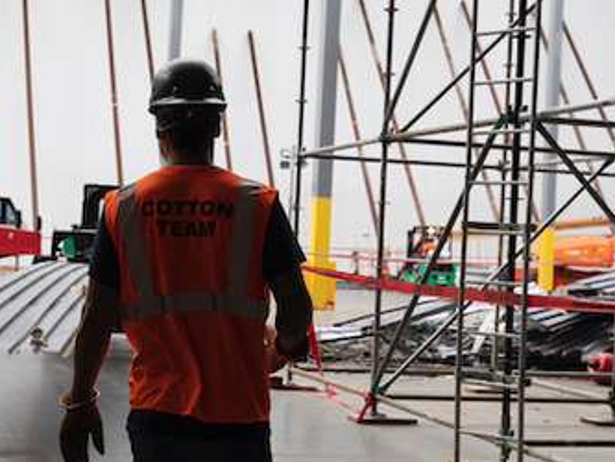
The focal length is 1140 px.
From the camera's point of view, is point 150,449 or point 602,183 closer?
point 150,449

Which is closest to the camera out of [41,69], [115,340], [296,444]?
[296,444]

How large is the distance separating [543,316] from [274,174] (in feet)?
52.8

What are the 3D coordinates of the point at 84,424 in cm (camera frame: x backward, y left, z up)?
(-314, 62, -54)

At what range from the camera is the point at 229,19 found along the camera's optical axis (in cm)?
2958

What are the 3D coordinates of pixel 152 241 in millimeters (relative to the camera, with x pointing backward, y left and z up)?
(-2983, 408, -27)

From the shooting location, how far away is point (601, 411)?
10887mm

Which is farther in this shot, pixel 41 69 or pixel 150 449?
pixel 41 69

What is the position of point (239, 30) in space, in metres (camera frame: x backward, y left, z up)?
(-29.61, 1.78, 5.21)

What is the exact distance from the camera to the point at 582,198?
3052 centimetres

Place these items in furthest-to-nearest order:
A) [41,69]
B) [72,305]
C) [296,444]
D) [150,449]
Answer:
[41,69]
[72,305]
[296,444]
[150,449]

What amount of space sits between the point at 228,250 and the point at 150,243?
0.21m

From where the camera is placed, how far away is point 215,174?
2997mm

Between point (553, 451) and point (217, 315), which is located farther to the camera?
point (553, 451)

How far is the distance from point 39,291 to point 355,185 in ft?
56.2

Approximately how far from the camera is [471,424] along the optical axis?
9401 mm

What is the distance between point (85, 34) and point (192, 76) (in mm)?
26016

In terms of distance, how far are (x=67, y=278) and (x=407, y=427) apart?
20.4ft

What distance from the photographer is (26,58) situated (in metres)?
27.0

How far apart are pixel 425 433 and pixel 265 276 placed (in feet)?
19.8

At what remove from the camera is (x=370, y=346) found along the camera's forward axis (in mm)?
13492

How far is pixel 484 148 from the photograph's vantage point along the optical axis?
7625mm

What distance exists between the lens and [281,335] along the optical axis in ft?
10.2
